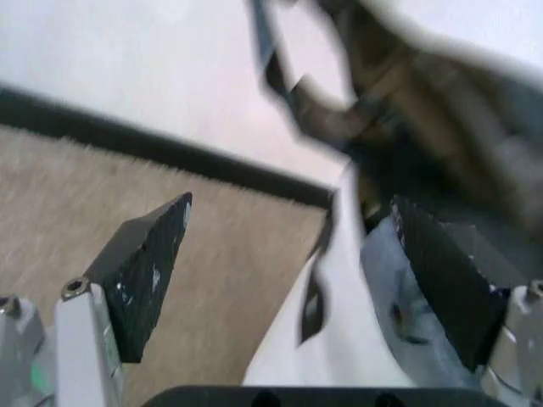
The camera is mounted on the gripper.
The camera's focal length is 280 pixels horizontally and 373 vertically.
The photo places the point at column 65, row 225 at a depth of 0.373 m.
The photo places the point at column 145, row 202 at a depth of 0.457 m.
The photo places the point at column 109, row 170 at a depth of 0.454 m.
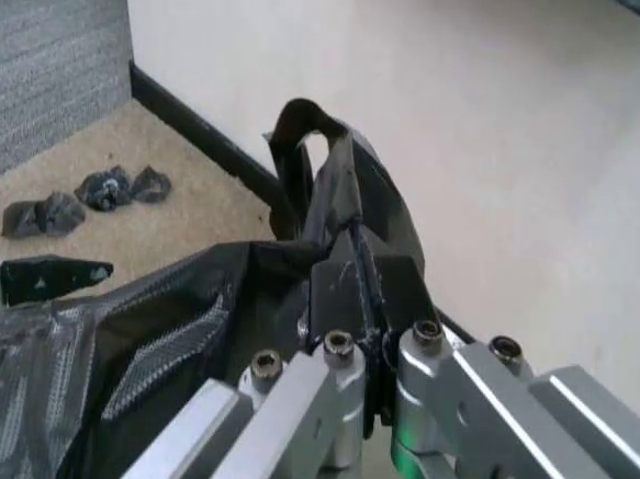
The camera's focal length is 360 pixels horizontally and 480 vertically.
The photo places the point at column 123, row 132 at a depth of 0.663 m.
The photo places the bag near column 357, row 269 at a depth of 0.117 m.
The photo places the point at column 410, row 426 at a depth of 0.092 m.
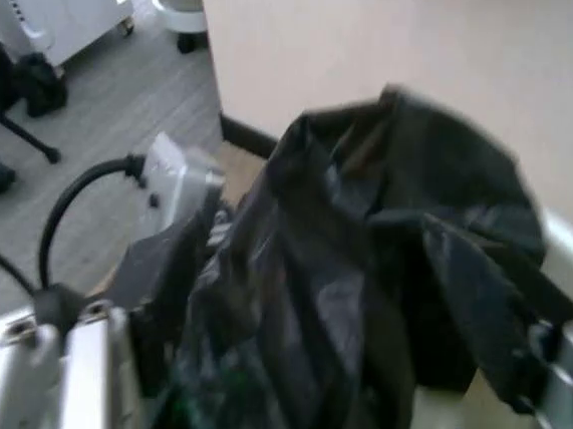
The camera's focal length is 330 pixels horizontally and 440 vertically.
The photo places the point at column 120, row 23 at a depth of 1.223 m.
The photo places the point at column 0, row 232 at a depth of 0.691 m.
The photo places the point at column 190, row 45 at a depth of 1.123 m.
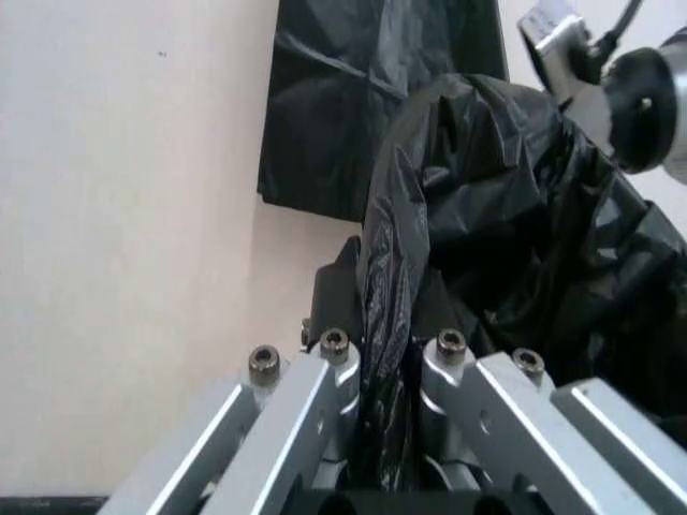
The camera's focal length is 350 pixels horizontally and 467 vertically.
The photo places the point at column 330, row 60 at a depth of 0.368 m.
The photo places the point at column 277, row 83 at a depth of 0.368 m.
The photo places the point at column 646, row 75 at a depth of 0.243 m.
